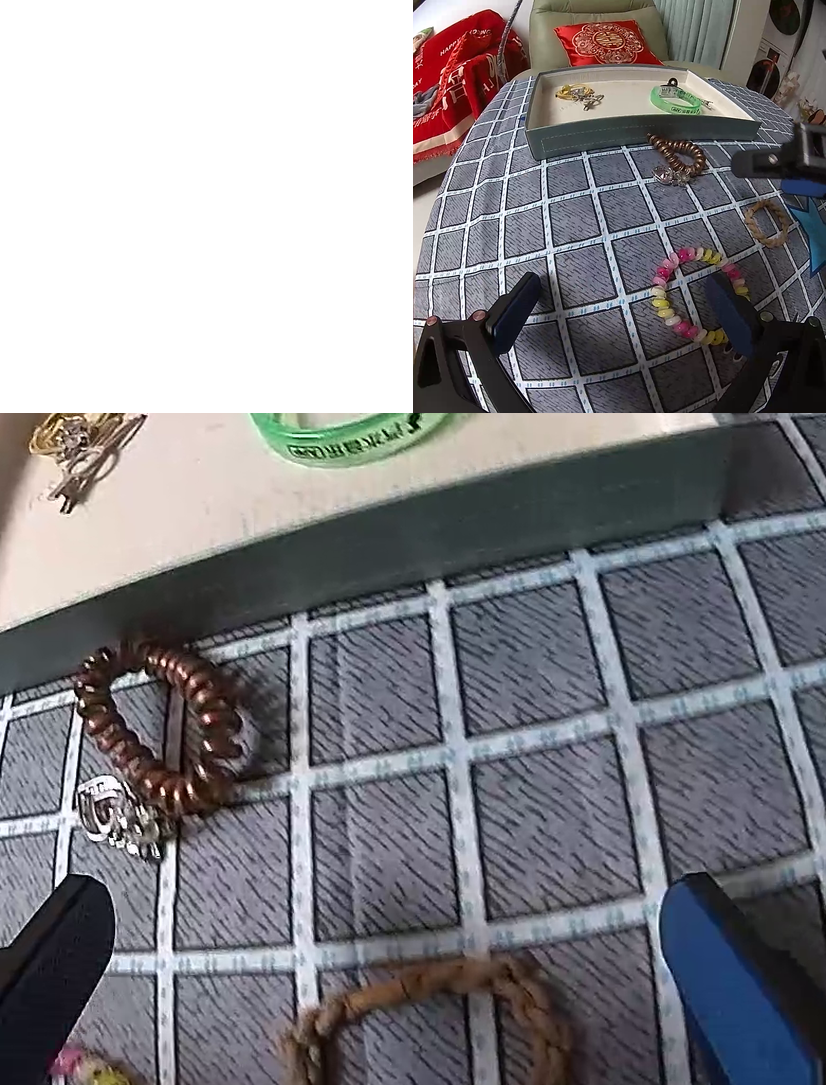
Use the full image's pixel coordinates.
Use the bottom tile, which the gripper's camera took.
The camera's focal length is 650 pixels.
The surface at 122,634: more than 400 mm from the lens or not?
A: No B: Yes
A
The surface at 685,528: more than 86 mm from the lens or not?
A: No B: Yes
B
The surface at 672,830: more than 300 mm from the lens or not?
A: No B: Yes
A
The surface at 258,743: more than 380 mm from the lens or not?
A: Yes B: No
B
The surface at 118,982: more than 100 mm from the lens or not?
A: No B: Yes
B
